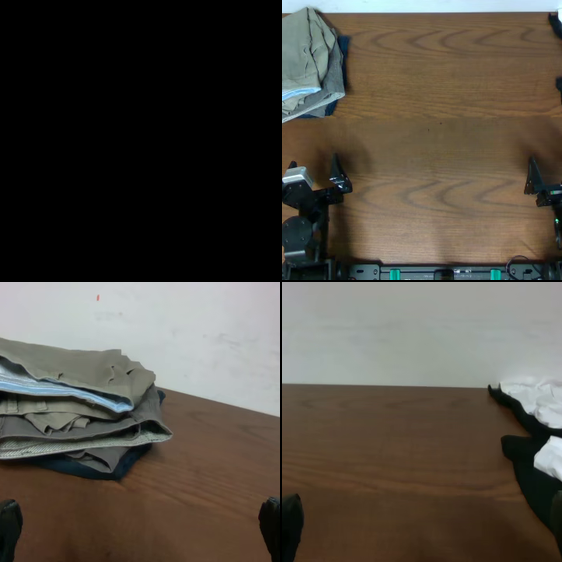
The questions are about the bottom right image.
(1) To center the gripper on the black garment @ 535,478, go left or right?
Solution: right
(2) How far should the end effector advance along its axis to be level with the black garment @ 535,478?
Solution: 204 mm
